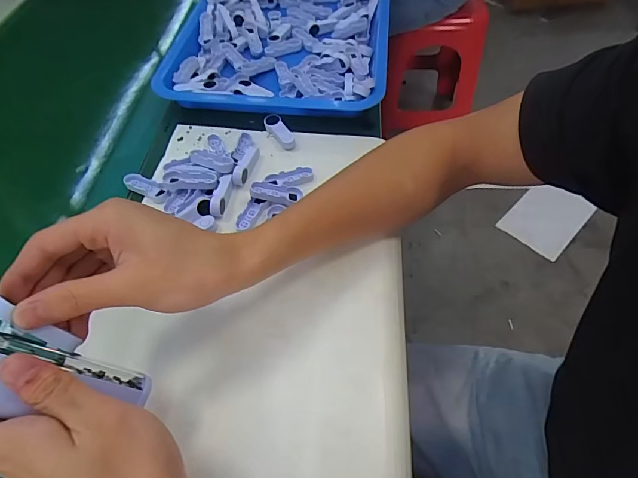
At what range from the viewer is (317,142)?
0.43 meters

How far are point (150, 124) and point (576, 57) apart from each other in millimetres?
2302

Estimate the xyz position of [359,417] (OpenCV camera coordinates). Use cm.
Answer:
(2.8, 12.3, 27.5)

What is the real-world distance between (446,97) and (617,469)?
160.8cm

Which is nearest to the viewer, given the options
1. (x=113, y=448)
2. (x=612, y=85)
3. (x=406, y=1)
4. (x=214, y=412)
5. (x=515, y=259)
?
(x=113, y=448)

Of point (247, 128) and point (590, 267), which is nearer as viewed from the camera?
point (247, 128)

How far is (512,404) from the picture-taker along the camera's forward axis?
415 millimetres

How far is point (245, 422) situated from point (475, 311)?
0.95 metres

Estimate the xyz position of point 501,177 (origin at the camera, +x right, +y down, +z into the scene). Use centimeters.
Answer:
(15.1, -5.1, 32.9)

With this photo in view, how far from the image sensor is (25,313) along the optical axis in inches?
8.01

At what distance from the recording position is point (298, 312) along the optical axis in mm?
316

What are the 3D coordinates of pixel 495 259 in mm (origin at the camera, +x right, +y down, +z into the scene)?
(512, 60, 1157)

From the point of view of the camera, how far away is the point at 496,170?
0.33 meters

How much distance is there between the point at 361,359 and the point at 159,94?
13.93 inches

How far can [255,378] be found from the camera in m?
0.29

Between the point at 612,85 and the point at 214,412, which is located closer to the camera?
the point at 612,85

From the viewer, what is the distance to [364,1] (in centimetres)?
60.0

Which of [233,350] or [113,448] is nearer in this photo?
[113,448]

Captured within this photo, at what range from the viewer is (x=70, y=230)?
0.22m

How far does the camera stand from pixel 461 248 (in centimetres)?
116.6

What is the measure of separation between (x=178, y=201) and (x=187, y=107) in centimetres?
13.3

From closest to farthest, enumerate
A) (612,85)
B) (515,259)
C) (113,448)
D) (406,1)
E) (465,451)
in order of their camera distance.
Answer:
(113,448), (612,85), (465,451), (406,1), (515,259)

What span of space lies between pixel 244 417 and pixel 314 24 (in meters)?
0.50
